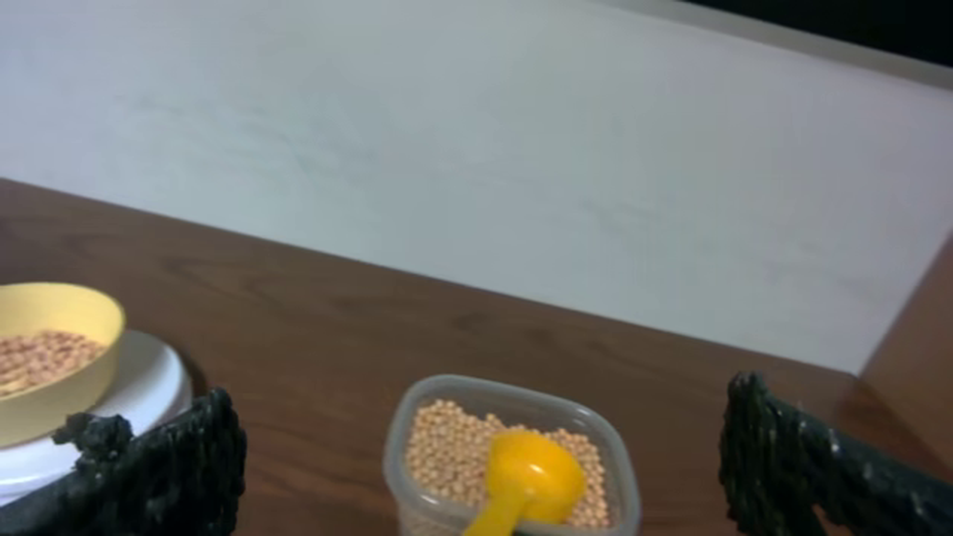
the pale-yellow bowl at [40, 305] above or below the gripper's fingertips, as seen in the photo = above
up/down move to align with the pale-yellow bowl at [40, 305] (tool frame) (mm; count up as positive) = -92
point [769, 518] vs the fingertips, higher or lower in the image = lower
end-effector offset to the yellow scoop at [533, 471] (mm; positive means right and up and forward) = [38, -176, 154]
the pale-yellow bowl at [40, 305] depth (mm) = 332
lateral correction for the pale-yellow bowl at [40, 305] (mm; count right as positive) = -300
